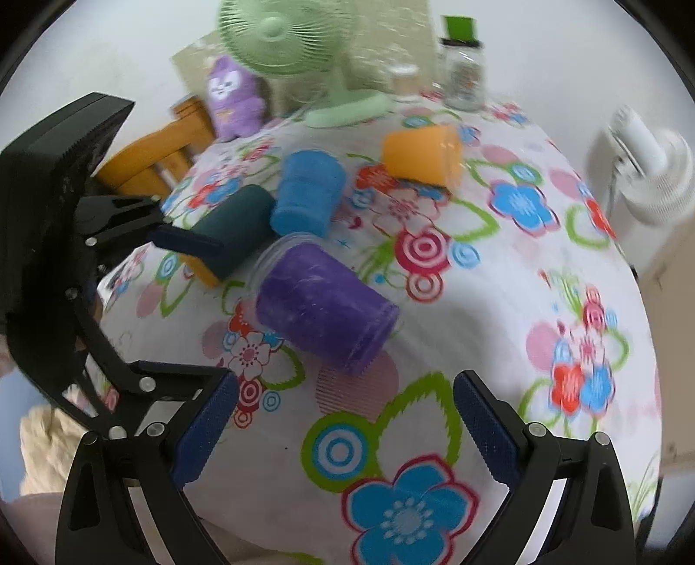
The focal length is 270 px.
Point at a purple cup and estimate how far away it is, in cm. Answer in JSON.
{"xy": [302, 293], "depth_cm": 14.4}
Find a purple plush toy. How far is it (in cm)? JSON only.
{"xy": [237, 108], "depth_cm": 42.5}
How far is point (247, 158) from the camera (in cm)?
41.3
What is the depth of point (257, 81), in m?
0.416
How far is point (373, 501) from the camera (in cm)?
13.2
